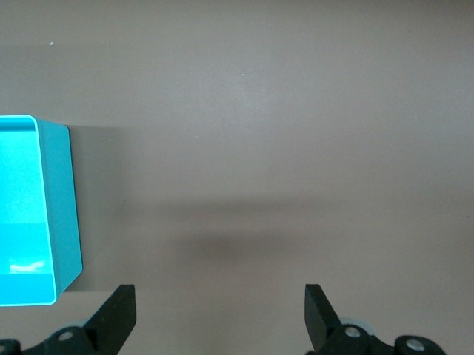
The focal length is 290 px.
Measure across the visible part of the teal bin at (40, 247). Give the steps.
Actual size ≈ 31.6 cm
Opposite edges: (41, 120), (41, 304)
Size in pixels = 304 − 120 = 184 px
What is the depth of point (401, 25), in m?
0.52
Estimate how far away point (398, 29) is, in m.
0.52
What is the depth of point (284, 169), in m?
0.56
